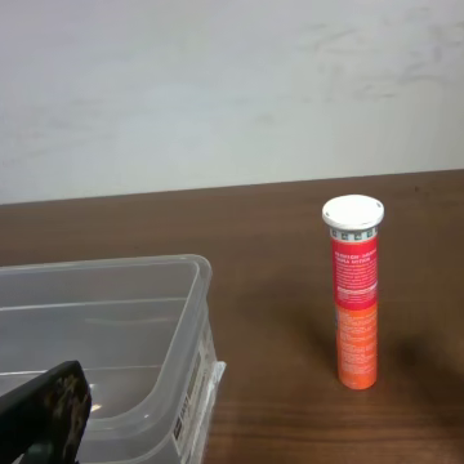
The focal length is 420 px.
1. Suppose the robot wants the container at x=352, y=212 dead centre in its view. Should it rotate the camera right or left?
Right
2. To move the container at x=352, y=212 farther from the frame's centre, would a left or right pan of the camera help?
Left
